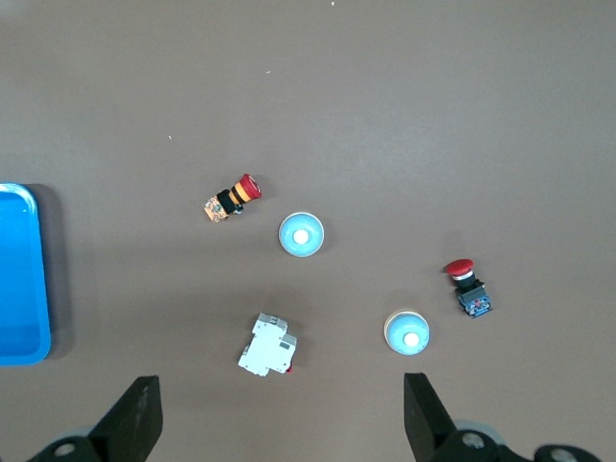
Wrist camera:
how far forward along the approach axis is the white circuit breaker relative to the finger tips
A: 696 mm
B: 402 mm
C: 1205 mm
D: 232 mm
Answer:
B
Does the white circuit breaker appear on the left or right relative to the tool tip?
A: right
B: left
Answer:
B
